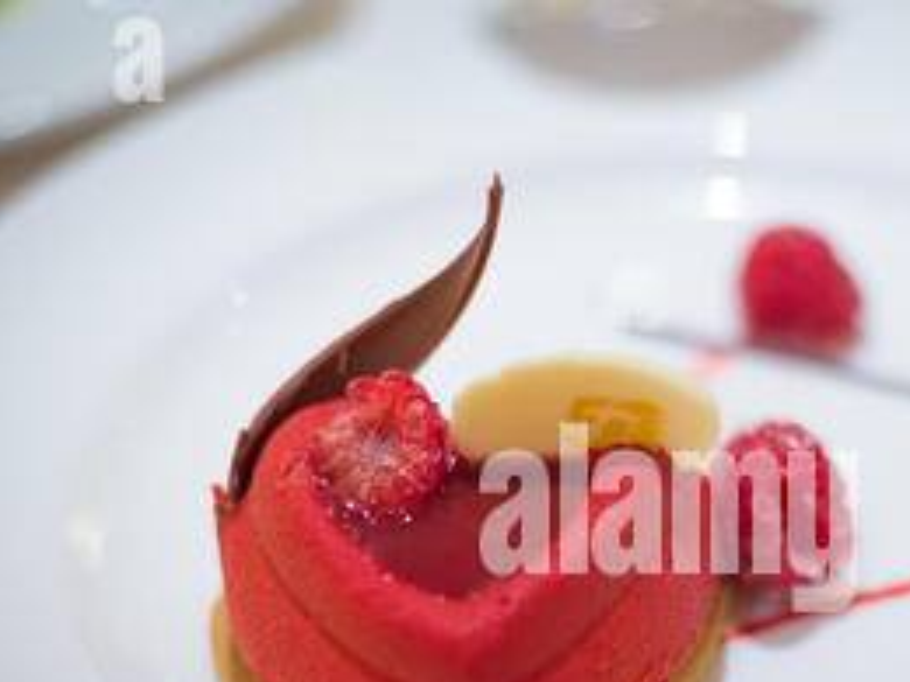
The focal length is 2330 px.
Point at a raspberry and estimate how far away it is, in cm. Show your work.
Pixel: (789, 505)
Endpoints: (771, 424), (803, 582)
Size in pixels = √((803 − 771)² + (582 − 424)²) = 161 px
True size ≈ 2.2 cm
Distance = focal length × true size ÷ size in pixels = 2330 × 2.2 ÷ 161 = 31.8 cm
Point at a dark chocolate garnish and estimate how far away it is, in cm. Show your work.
Pixel: (372, 347)
Endpoints: (222, 505), (502, 190)
Size in pixels = √((502 − 222)² + (505 − 190)²) = 421 px
True size ≈ 5.4 cm
Distance = focal length × true size ÷ size in pixels = 2330 × 5.4 ÷ 421 = 29.9 cm
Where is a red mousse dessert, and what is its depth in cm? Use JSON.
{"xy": [425, 617], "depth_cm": 27.6}
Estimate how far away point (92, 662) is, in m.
0.30
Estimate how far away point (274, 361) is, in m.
0.35
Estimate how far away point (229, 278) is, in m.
0.36
